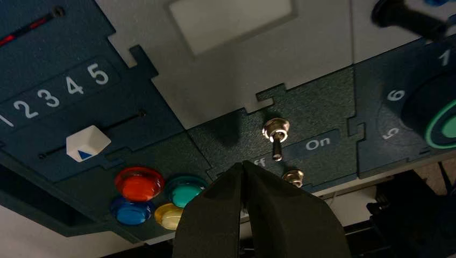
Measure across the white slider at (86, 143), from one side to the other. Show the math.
Physical span ~ 1.6 cm
Opposite edges: (80, 130), (93, 156)
Span in pixels = sqrt((93 - 80)**2 + (156 - 130)**2) = 29 px
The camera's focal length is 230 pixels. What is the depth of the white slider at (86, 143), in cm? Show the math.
Distance from the camera = focal length * physical span / span in pixels = 230 * 1.6 / 29 = 12.7 cm
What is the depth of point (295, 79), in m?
0.124
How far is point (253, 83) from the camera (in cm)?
12.3
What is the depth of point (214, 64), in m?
0.114
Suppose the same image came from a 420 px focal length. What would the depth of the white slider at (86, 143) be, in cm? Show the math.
Distance from the camera = focal length * physical span / span in pixels = 420 * 1.6 / 29 = 23.2 cm
